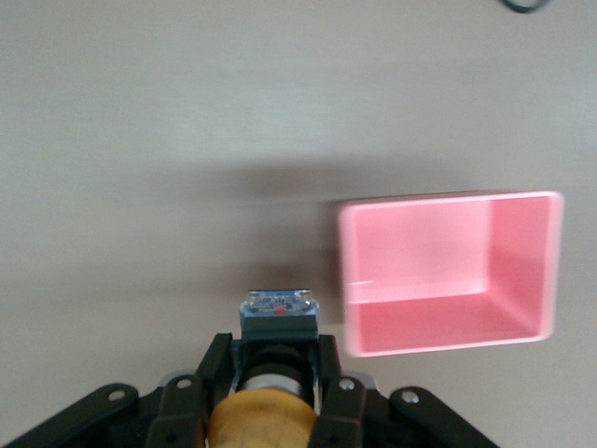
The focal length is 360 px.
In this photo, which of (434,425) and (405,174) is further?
(405,174)

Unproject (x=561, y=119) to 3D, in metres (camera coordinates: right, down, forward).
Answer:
(0.221, -0.090, 0.303)

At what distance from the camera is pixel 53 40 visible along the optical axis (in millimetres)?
273

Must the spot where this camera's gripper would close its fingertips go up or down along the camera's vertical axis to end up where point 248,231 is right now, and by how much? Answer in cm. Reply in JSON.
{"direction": "up", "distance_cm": 5.5}

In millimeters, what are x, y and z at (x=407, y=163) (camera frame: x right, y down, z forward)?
(89, -52, 304)

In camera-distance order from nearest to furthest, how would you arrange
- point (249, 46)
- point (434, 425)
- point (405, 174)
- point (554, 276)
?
point (434, 425) → point (249, 46) → point (405, 174) → point (554, 276)

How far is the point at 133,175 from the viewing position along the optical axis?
0.966ft

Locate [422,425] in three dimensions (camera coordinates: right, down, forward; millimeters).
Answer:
(33, 54, 97)

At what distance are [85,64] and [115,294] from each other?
188mm

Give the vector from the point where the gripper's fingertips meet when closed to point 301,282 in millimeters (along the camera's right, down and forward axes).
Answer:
(12, -10, 155)

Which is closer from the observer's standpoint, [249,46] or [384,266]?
[249,46]

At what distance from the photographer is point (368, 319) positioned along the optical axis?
0.299m

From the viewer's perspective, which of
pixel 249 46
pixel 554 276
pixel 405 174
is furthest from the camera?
pixel 554 276

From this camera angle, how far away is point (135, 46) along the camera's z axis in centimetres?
27.6

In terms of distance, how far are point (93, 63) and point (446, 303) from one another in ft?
1.149

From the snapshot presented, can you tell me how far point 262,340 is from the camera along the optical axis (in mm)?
145

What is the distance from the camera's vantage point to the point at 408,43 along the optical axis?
0.286 meters

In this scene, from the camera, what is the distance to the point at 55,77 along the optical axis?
0.277 metres

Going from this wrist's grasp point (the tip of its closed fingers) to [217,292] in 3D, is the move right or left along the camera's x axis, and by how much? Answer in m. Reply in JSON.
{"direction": "left", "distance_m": 0.062}

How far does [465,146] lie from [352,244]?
0.126 m

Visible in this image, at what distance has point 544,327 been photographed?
266 millimetres

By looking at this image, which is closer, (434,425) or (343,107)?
(434,425)

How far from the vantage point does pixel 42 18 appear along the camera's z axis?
0.270m

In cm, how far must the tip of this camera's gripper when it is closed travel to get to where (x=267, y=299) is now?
2.6

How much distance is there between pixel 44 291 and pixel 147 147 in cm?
15.6

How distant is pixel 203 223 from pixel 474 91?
0.821 ft

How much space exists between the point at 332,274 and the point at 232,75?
0.607ft
